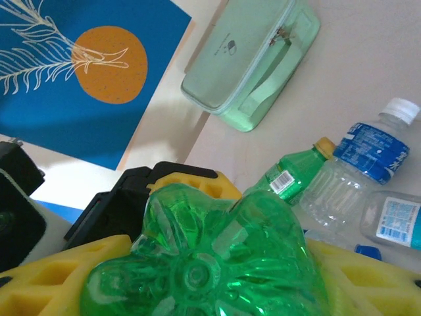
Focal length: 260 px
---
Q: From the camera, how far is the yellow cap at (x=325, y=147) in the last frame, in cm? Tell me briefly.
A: Somewhere near 32.5 centimeters.
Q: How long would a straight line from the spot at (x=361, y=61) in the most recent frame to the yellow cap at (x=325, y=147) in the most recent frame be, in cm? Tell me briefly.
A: approx 15.7 centimeters
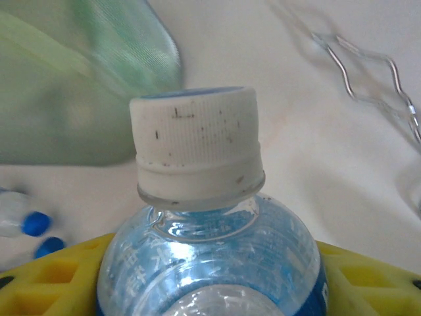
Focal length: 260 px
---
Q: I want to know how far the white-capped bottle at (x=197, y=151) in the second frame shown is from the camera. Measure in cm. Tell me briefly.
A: Its depth is about 6.1 centimeters.
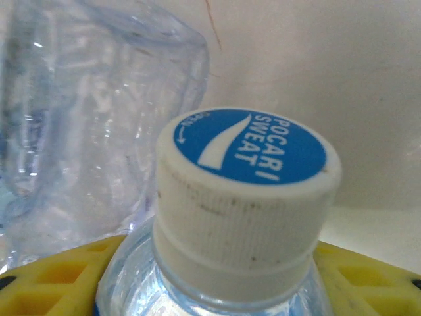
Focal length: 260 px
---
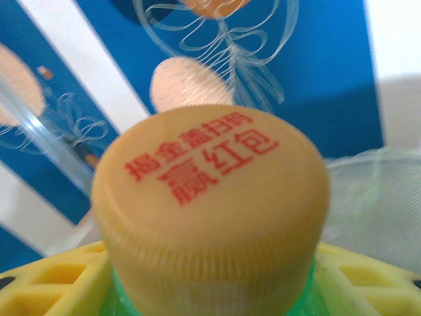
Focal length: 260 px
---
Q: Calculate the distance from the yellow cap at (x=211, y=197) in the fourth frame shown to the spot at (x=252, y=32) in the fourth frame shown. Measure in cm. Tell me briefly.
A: They're about 37.4 centimeters apart.
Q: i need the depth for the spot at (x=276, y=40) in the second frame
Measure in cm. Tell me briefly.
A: The spot at (x=276, y=40) in the second frame sits about 28.4 centimeters away.
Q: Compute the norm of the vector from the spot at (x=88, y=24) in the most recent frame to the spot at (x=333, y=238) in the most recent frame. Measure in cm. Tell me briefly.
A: Just about 53.7 centimeters.
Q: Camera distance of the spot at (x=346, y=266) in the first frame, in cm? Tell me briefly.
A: The depth is 7.0 centimeters.
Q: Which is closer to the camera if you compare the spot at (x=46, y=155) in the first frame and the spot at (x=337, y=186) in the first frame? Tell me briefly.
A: The spot at (x=337, y=186) in the first frame is nearer.
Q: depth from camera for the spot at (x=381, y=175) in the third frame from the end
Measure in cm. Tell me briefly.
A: Close to 23.6 centimeters.
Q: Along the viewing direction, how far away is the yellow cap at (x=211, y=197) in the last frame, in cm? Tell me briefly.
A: That's 5.5 centimeters.
